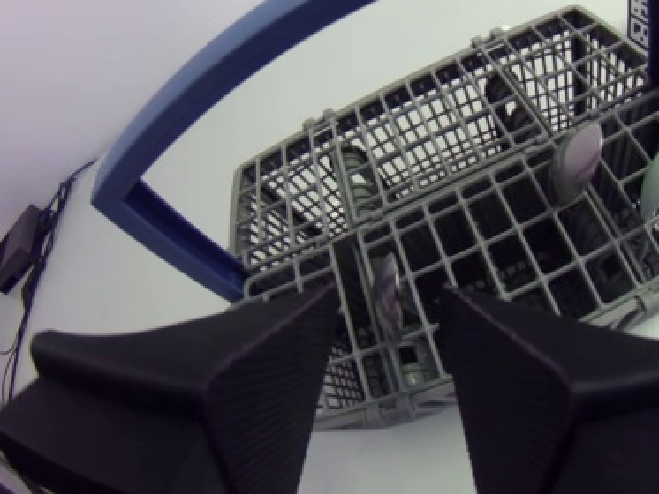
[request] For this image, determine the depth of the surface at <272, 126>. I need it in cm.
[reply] 42.7 centimetres
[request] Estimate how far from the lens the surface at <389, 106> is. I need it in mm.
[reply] 192 millimetres
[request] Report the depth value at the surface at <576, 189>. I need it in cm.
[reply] 11.5 centimetres
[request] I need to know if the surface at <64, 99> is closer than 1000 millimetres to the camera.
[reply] yes
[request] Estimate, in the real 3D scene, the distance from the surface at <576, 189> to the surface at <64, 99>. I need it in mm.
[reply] 759 millimetres
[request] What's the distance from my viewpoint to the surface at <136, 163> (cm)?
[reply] 10.5 centimetres
